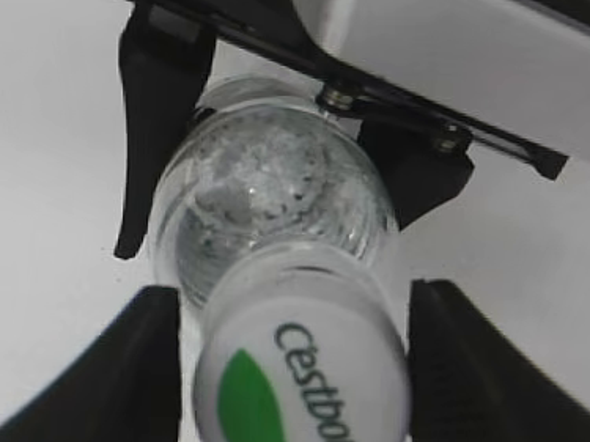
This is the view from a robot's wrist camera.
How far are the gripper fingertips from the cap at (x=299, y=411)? roughly 0.6 inches
